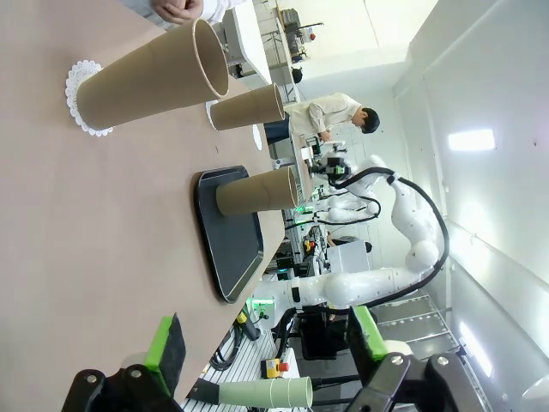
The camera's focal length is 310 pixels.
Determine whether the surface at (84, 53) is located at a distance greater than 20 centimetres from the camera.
Yes

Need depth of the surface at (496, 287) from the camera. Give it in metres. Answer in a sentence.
The surface at (496, 287) has a depth from the camera of 2.582 metres.

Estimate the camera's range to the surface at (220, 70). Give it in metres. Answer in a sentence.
The surface at (220, 70) has a depth from the camera of 0.316 metres.

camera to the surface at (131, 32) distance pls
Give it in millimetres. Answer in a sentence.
Looking through the camera, the surface at (131, 32) is about 385 millimetres away.

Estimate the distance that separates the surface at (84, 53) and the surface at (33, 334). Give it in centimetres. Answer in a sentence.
The surface at (84, 53) and the surface at (33, 334) are 30.5 centimetres apart.

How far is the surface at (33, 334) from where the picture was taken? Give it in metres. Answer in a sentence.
Measured from the camera, the surface at (33, 334) is 0.192 metres away.

